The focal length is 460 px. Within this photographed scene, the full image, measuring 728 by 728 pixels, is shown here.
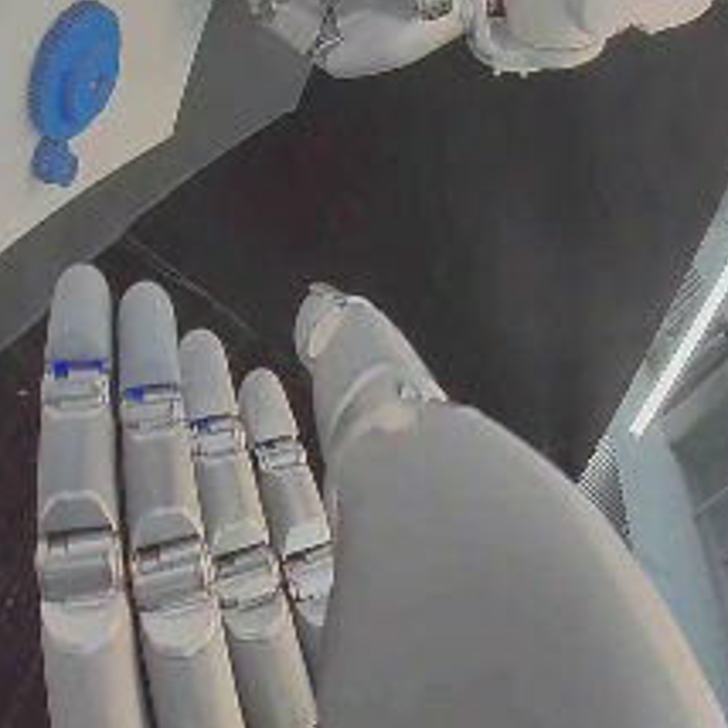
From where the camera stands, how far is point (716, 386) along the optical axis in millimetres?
2398

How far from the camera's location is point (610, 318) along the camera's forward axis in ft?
3.416

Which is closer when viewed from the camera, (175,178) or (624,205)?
(175,178)

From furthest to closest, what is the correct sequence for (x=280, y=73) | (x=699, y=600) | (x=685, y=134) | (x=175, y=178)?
(x=699, y=600) > (x=685, y=134) > (x=280, y=73) > (x=175, y=178)

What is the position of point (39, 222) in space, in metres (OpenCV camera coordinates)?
(-0.208, -0.079, 0.255)

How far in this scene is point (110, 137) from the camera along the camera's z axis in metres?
0.297

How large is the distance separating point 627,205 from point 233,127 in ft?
2.859

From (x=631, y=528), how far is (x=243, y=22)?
1.855 m

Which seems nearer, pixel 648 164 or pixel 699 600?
pixel 648 164

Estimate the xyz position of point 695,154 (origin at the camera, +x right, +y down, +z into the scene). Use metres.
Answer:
(0.803, -0.454, 0.928)

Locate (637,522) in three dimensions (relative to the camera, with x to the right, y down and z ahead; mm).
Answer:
(1163, 511, 1671)

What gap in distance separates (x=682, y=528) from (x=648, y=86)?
1.950m

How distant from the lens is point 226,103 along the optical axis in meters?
0.484

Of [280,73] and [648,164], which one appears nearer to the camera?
[280,73]

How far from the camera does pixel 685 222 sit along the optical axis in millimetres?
980

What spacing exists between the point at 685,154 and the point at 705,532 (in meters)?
2.140

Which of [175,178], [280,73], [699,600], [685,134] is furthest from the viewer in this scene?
[699,600]

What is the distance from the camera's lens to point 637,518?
1672 millimetres

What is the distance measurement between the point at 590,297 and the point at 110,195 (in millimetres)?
1004

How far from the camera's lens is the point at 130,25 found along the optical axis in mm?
246

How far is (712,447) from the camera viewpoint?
2411mm

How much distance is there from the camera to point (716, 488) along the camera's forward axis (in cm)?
224.7

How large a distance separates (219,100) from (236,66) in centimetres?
3.4
